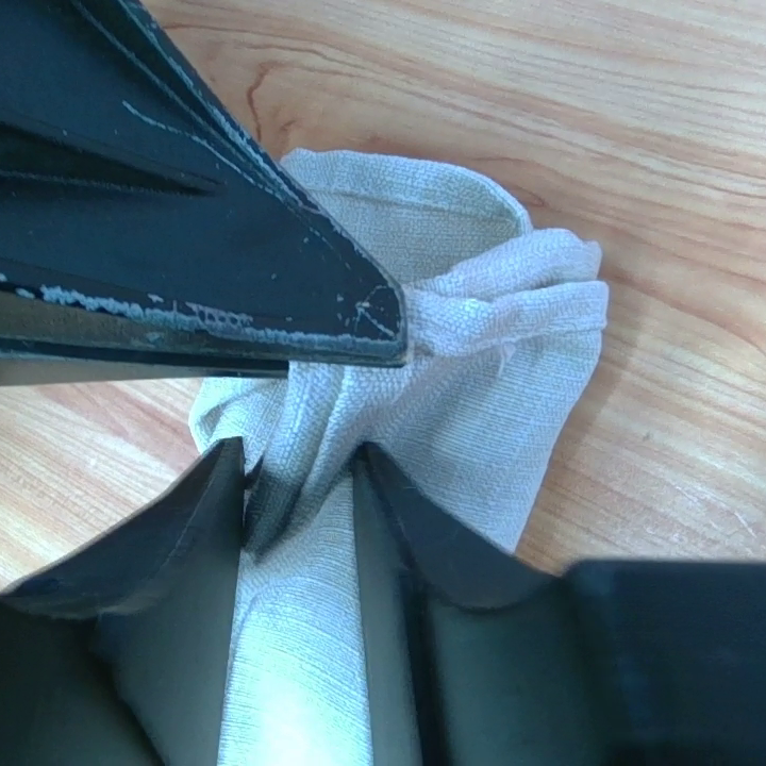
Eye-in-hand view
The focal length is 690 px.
Which way should I jog the tool to line it up with the cloth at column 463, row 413, left or right?

Right.

how far do I still have to push forward to be even with the cloth
In millimeters, please. Roughly is fine.

8 mm.

